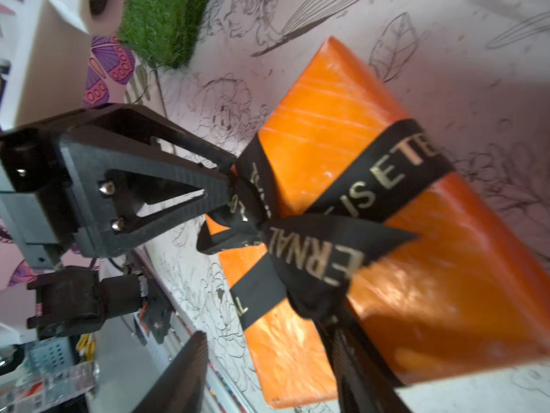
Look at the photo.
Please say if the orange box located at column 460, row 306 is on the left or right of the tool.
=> right
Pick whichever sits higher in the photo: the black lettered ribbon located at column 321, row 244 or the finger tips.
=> the black lettered ribbon located at column 321, row 244
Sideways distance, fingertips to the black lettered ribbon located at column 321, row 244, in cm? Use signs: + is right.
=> 2
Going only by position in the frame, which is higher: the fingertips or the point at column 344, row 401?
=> the fingertips
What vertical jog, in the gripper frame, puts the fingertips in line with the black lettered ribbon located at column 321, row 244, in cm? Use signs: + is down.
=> -4
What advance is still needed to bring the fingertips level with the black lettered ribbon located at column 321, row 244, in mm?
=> 11
